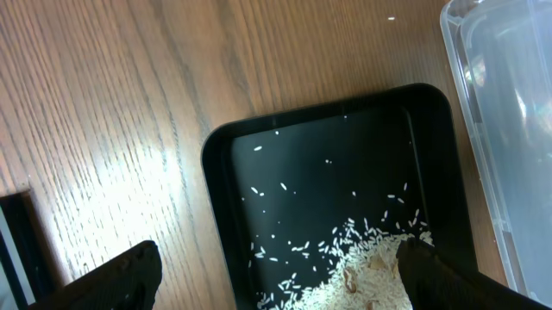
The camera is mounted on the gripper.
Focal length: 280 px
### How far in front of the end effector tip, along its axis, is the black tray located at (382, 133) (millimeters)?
158 millimeters

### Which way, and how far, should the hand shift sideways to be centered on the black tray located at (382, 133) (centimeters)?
Right by 9.2 centimeters

